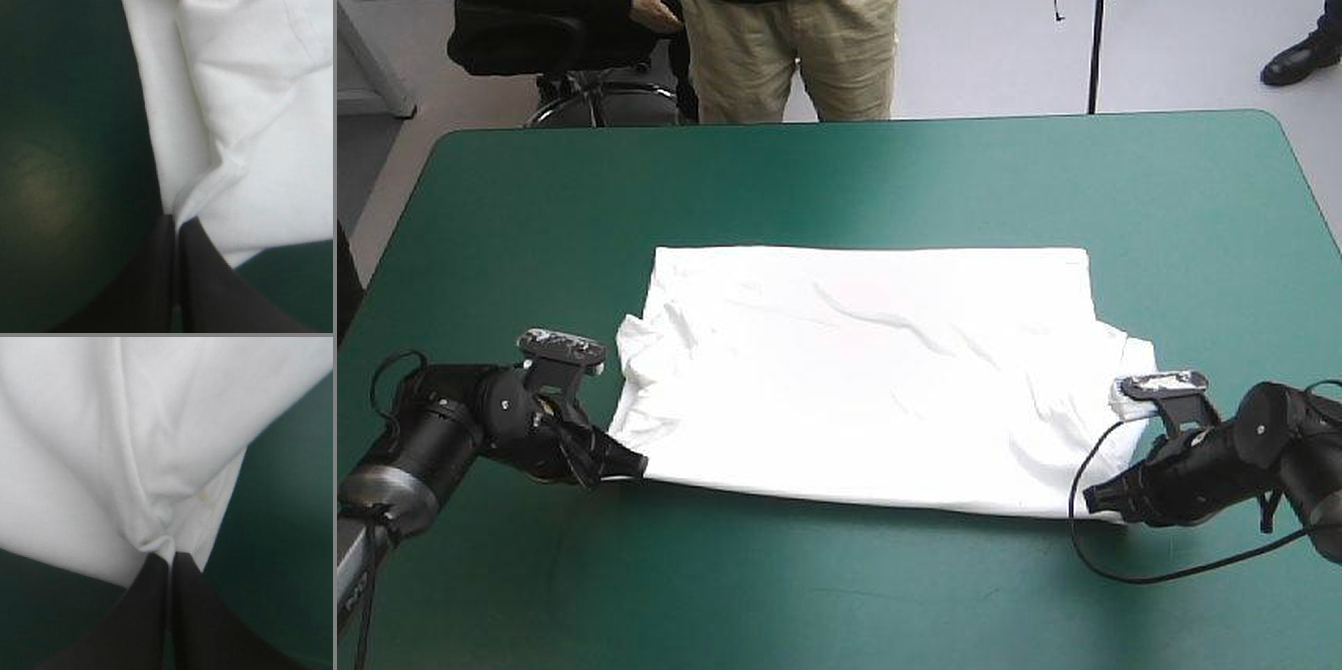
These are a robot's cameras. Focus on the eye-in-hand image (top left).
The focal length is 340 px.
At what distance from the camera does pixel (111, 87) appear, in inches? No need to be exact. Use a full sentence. The depth of pixel (111, 87) is 6 in.
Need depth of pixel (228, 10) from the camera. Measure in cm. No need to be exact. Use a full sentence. In this image, the depth of pixel (228, 10) is roughly 14 cm.
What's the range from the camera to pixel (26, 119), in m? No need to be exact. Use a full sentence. In this image, the depth of pixel (26, 119) is roughly 0.17 m.
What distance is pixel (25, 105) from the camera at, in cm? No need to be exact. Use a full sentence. The estimated depth of pixel (25, 105) from the camera is 17 cm.
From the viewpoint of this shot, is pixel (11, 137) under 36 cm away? yes
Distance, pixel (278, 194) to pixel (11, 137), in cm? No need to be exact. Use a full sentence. A straight line from pixel (278, 194) to pixel (11, 137) would be 13 cm long.
